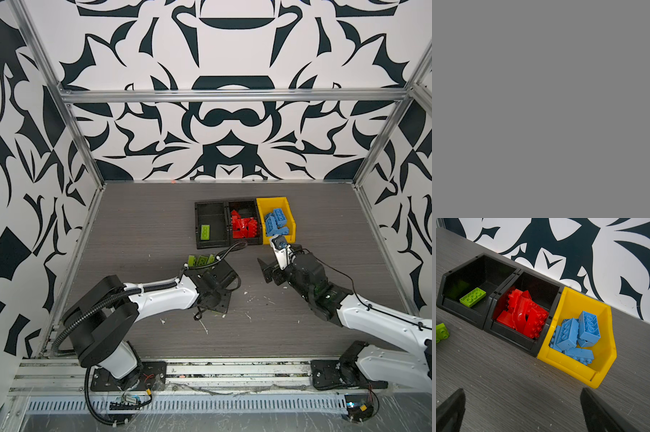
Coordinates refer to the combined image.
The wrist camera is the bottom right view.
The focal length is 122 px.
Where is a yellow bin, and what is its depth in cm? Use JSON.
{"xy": [564, 366], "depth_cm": 22.0}
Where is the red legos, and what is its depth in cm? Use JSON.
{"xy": [523, 317], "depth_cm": 25.7}
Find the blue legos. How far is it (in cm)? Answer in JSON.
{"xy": [576, 334], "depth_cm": 23.4}
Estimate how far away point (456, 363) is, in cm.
23.1
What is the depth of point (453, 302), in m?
0.261
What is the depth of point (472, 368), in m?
0.231
